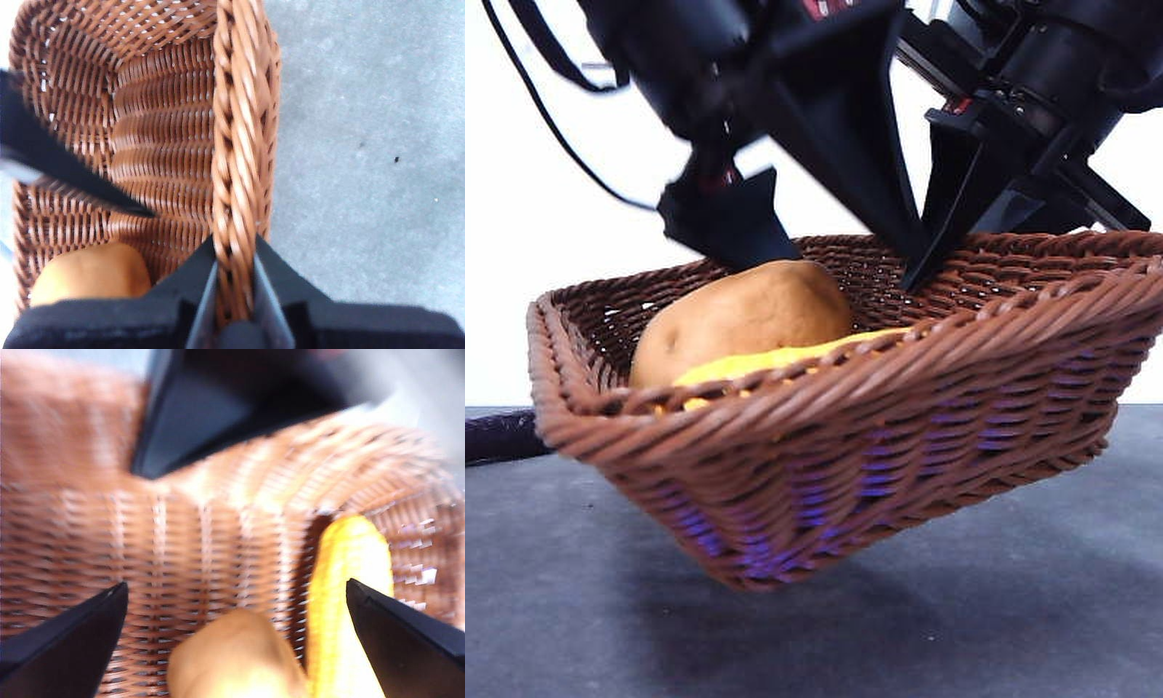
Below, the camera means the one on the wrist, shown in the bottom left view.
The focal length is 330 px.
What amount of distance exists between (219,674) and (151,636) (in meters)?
0.075

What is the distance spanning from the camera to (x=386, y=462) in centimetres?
20.4

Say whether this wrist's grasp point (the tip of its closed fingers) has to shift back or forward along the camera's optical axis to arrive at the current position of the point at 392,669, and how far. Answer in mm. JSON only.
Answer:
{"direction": "back", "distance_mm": 38}

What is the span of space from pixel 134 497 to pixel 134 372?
8.1 centimetres

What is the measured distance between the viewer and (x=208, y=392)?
165mm

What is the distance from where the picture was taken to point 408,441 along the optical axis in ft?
0.645

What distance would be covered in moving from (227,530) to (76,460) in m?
0.090

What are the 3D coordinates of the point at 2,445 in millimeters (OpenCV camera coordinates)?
(-111, -37, 156)

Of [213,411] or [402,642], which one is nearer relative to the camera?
[402,642]

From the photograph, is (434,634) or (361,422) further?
(361,422)

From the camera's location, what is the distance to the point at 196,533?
0.642 feet

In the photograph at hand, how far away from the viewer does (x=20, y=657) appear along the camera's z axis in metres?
0.077

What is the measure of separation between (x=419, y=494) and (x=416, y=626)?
151 millimetres

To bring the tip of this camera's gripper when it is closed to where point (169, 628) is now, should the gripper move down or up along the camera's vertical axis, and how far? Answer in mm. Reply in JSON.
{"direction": "down", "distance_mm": 30}

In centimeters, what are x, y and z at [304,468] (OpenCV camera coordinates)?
(4.0, -3.4, 20.1)

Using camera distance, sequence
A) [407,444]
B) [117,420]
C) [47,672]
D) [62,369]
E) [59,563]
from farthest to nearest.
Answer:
[407,444] → [59,563] → [117,420] → [62,369] → [47,672]

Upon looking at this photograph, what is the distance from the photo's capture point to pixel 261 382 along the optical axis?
0.562 feet

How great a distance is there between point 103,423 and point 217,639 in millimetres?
107

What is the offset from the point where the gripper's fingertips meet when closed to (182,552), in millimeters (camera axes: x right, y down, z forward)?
(-32, -11, 58)

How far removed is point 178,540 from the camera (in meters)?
0.191

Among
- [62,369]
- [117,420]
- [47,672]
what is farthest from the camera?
[117,420]

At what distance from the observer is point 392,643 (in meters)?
0.094

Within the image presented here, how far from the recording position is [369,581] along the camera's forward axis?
19.8cm

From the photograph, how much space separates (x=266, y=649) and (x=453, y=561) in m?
0.142

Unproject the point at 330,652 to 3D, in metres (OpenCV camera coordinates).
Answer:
(0.054, 0.075, 0.193)

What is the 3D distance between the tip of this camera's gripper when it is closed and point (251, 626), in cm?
1.6
